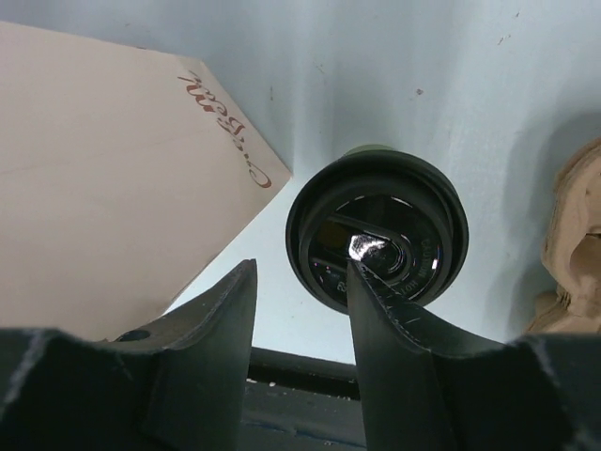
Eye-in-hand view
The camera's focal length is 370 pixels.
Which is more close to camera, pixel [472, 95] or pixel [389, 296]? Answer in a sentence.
Between pixel [472, 95] and pixel [389, 296], the lens is nearest to pixel [389, 296].
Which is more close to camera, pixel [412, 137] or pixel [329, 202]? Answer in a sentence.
Between pixel [412, 137] and pixel [329, 202], the lens is nearest to pixel [329, 202].
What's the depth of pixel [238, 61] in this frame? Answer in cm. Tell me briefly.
The distance between the lens and pixel [238, 61] is 26.6cm.
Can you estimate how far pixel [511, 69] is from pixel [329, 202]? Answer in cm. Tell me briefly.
Pixel [329, 202] and pixel [511, 69] are 17.3cm apart.
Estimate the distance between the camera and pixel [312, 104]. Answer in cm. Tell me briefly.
By my estimate, pixel [312, 104] is 26.9cm from the camera.
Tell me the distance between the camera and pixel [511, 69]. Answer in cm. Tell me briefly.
The z-distance from the camera to pixel [511, 69] is 24.0cm.
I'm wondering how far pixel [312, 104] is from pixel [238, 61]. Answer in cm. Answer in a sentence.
The vector from pixel [238, 61] to pixel [312, 104] has a length of 6.2cm.
